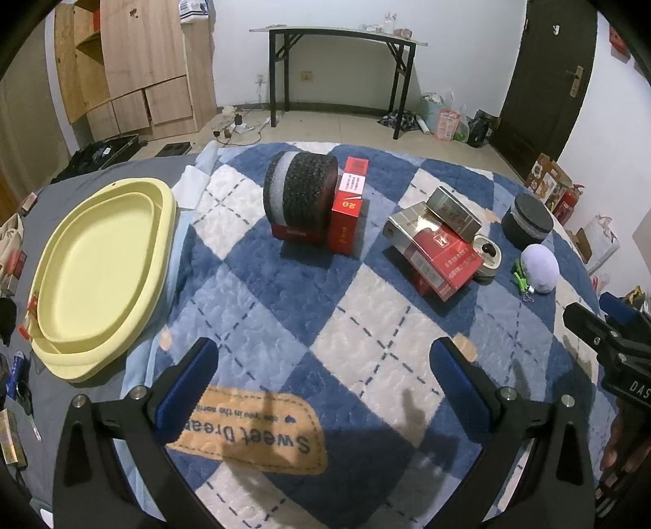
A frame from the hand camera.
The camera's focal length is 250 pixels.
the depth at the gold cardboard box @ (454, 214)? Measure in centimetres. Reply in plain English.
The z-distance from the camera to the gold cardboard box @ (454, 214) is 21.4 cm.

Checking: how far is the round metal tin @ (487, 255) from my camera right now? Measure in centimetres. Reply in plain English.
The scene depth at the round metal tin @ (487, 255) is 23.2 cm.

Pick the farther one: the point at (128, 270) or the point at (191, 92). Reply in plain English.
As for the point at (128, 270) and the point at (191, 92), the farther away is the point at (191, 92).

What distance separates the upright red box @ (346, 222) from the camera? Measure in centimetres. Reply in plain English.
The distance between the lens and the upright red box @ (346, 222) is 21.9 cm.

The point at (383, 116) and the point at (518, 374): which of them is farther from the lens? Reply in plain English.
Seen from the camera, of the point at (383, 116) and the point at (518, 374) the further one is the point at (383, 116).

